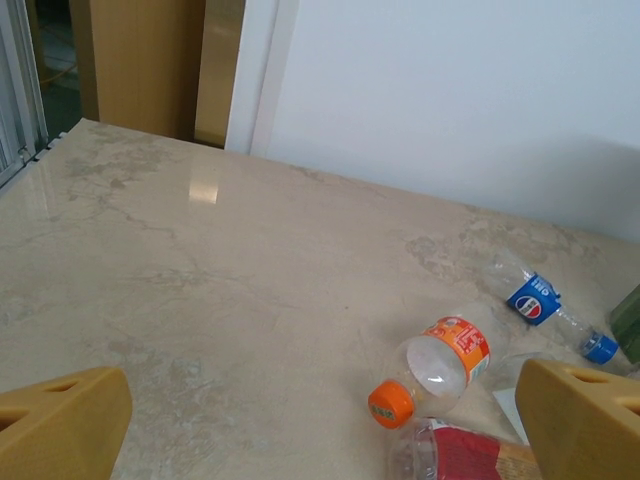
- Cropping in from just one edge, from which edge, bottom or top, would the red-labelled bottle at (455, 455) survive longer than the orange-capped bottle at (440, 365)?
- Top
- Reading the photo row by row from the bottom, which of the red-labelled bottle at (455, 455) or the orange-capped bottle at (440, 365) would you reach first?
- The red-labelled bottle
